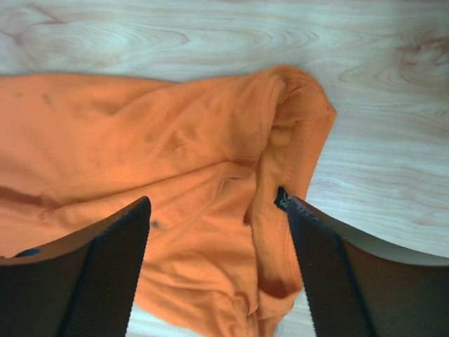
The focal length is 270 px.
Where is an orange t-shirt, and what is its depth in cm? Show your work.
Pixel: (92, 143)
Edge pixels: (167, 82), (167, 321)
Size in the image = 321 - 82 = 239 px
Real size ≈ 20.1 cm
Distance = focal length · real size / size in the image = 270 · 20.1 / 239 = 22.7 cm
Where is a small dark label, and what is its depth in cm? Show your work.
Pixel: (281, 201)
Edge pixels: (280, 208), (283, 188)
Size in the image = √((283 - 280)² + (208 - 188)²) = 20 px
Real size ≈ 1.6 cm
Distance = focal length · real size / size in the image = 270 · 1.6 / 20 = 21.6 cm
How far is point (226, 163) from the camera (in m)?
0.20
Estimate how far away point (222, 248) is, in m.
0.23
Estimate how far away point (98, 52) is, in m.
0.22
